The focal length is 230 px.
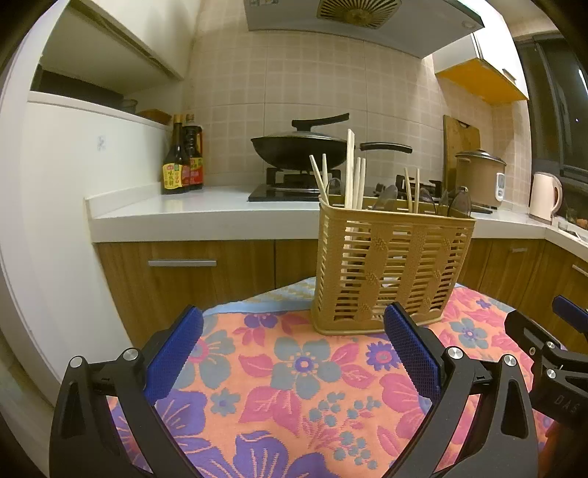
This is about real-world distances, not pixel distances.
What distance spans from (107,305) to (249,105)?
870mm

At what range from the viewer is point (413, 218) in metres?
0.19

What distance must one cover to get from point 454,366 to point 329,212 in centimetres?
16.0

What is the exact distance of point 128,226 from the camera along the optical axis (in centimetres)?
33.9

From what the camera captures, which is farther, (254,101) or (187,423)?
(254,101)

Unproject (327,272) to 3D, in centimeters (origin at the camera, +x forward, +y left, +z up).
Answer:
(21.9, -3.3, -2.8)

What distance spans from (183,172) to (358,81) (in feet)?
2.73

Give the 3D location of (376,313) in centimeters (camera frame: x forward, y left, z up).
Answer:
(23.4, -9.3, -7.8)

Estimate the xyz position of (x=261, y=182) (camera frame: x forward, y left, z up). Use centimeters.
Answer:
(91.2, 13.5, 25.8)

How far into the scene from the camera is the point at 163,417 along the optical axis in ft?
0.40

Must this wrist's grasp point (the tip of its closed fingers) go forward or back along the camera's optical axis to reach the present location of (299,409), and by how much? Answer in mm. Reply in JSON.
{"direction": "forward", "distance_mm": 20}

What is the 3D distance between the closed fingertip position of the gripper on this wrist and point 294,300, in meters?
0.18

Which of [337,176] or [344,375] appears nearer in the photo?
[344,375]

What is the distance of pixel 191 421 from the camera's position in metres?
0.13

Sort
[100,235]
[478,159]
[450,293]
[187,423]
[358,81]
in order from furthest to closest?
[358,81] → [478,159] → [100,235] → [450,293] → [187,423]

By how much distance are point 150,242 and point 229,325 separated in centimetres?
24.0

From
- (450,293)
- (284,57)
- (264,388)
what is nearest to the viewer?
(264,388)

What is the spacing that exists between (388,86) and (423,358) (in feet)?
3.77

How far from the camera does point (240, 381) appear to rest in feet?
0.57

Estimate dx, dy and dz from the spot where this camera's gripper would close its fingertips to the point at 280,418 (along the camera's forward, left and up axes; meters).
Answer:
(0.011, 0.011, -0.105)

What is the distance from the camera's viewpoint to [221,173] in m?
0.88

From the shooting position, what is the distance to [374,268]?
0.21 meters

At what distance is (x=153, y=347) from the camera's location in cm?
6.7

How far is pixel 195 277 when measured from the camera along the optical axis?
398 mm

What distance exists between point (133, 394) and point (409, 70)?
133.3cm

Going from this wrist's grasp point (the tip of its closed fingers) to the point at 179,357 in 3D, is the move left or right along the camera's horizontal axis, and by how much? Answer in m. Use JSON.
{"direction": "left", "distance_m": 0.048}

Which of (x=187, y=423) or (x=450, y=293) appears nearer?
(x=187, y=423)
